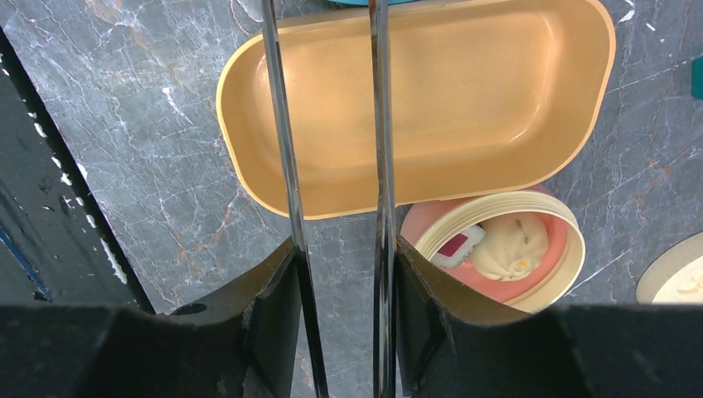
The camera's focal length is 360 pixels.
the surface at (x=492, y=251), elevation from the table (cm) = 3.2
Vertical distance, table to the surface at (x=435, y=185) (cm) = 2.9
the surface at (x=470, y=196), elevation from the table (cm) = 4.3
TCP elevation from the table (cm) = 9.5
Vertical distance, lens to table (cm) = 20.9
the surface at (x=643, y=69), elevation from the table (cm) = 0.0
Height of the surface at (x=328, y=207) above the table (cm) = 3.7
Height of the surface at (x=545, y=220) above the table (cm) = 2.3
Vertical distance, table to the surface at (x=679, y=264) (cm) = 1.5
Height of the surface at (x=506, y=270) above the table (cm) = 3.8
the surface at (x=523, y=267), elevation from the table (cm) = 3.9
